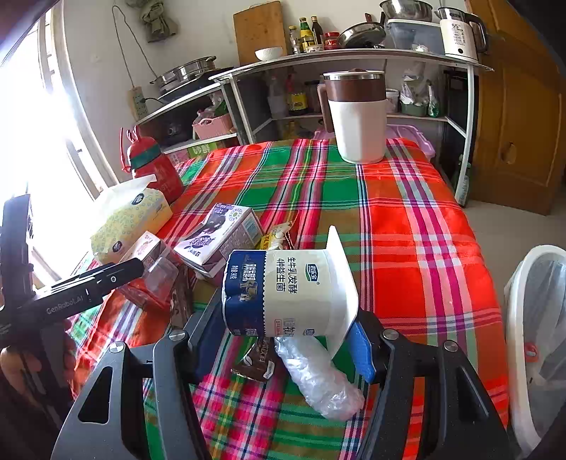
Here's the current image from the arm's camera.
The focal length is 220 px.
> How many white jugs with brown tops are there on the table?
There is one.
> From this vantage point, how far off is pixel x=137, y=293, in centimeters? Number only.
17.0
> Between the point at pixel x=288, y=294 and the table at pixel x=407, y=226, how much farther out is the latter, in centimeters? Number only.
8.9
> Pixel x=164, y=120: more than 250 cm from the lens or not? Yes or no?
No
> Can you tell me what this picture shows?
A white and blue item is held between dark jaws above a table with a colorful plaid cloth and various packages, with kitchen shelves behind.
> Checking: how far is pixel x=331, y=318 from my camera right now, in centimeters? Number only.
9.5
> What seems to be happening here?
Picking up or moving an item
